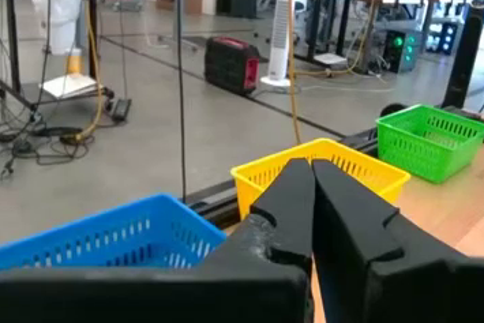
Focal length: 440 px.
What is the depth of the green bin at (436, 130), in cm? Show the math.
True span: about 13.9 cm
Edges: (378, 126), (472, 157)
Apparent span = sqrt((472 - 378)^2 + (157 - 126)^2) = 99 px
Depth = focal length * true span / apparent span = 440 * 13.9 / 99 = 61.8 cm
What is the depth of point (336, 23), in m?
4.331
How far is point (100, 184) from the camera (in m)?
2.035
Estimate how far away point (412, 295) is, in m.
0.047
